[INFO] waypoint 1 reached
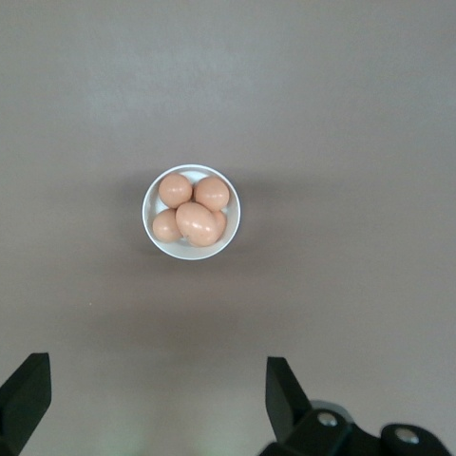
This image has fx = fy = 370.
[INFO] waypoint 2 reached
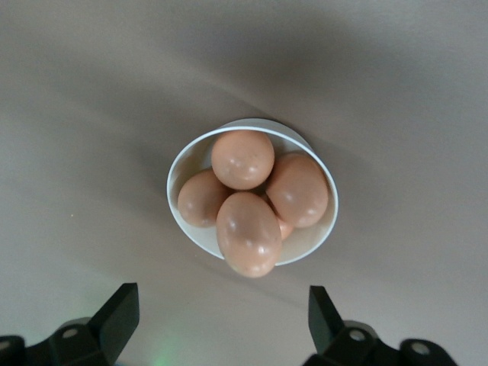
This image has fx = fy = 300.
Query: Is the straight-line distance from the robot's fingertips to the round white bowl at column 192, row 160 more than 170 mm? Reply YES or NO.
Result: NO
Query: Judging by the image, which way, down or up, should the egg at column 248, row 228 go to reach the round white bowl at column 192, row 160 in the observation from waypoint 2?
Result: up
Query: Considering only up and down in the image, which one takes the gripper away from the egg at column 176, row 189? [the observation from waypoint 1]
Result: down
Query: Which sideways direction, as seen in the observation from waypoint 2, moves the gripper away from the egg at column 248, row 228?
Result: left
